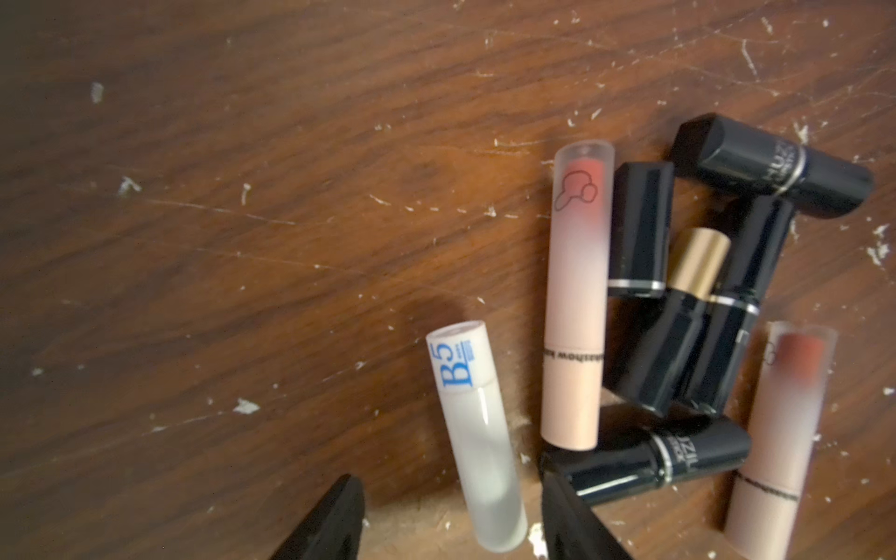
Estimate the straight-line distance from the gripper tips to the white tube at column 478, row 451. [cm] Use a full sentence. From the end effector fingertips to the white tube at column 478, row 451 it is 1.2 centimetres.
